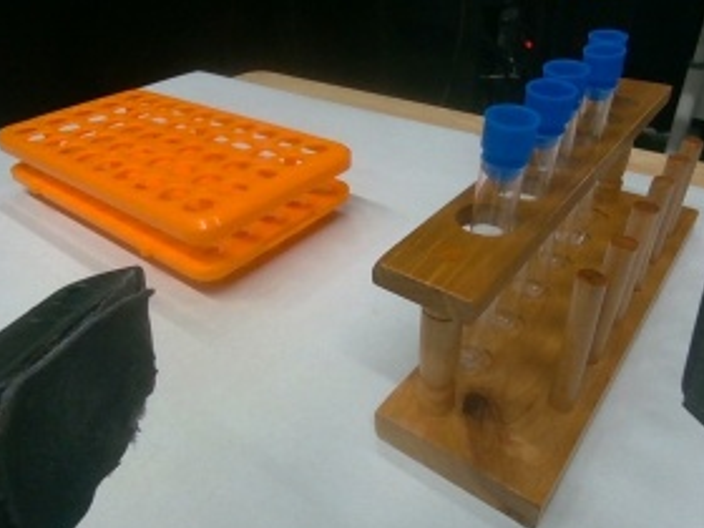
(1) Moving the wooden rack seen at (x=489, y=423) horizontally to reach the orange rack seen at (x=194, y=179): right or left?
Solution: left
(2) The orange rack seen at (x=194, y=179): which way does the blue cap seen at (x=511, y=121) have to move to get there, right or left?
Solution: left
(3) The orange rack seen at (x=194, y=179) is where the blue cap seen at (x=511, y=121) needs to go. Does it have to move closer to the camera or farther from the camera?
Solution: farther
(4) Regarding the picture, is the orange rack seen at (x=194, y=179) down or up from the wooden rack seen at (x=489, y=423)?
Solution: up
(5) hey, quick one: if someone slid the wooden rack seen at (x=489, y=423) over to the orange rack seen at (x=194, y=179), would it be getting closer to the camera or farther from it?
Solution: farther
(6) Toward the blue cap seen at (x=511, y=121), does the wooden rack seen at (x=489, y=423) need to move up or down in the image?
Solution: up
